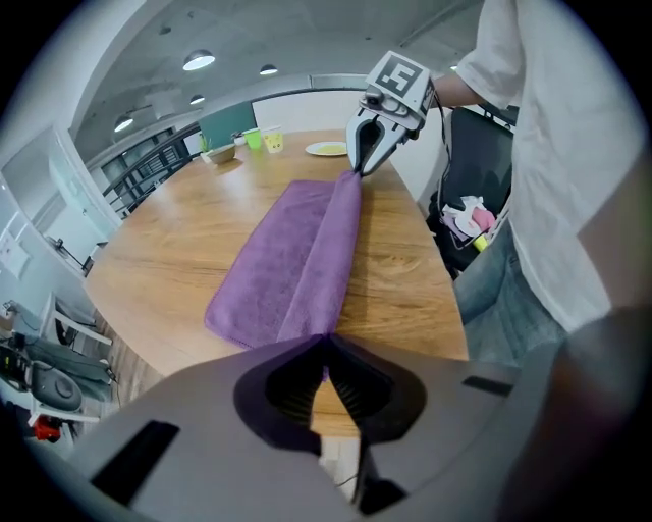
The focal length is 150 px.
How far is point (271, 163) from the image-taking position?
385 mm

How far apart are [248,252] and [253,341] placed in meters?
0.113

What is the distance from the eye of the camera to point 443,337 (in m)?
0.118

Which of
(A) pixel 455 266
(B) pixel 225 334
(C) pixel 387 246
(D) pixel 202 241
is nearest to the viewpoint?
(B) pixel 225 334

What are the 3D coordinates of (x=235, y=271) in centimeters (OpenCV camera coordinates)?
(-10.9, 1.4, 17.2)

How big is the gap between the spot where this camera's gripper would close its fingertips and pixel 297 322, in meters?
0.036

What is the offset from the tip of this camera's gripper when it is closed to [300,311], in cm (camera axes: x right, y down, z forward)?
(-3.0, -0.7, 2.4)

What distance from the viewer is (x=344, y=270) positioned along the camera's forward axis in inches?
5.95

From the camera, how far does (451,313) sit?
0.131 metres

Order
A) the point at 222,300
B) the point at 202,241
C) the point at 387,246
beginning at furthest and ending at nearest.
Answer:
the point at 202,241, the point at 387,246, the point at 222,300

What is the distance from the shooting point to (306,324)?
12.5 cm

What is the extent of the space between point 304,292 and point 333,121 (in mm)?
894

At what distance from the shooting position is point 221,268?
0.177 meters

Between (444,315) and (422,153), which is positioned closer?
(444,315)

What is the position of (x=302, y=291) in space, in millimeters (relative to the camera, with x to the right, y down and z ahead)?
(-22, 30, 147)

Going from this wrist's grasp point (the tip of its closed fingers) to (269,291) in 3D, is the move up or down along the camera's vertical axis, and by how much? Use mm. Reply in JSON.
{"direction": "up", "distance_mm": 21}

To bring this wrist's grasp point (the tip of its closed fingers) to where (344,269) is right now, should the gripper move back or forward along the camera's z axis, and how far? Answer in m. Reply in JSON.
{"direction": "forward", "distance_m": 0.041}

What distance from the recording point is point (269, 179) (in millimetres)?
318

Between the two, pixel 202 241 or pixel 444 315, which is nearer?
pixel 444 315

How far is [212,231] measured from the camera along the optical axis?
222 millimetres

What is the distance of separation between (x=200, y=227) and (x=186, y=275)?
4.26 inches

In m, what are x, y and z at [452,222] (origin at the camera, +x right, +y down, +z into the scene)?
(0.685, -0.202, 0.664)

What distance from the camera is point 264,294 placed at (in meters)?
0.154

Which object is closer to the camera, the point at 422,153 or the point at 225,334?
the point at 225,334

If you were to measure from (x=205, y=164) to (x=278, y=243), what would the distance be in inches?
27.16

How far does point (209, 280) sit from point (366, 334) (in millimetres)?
192
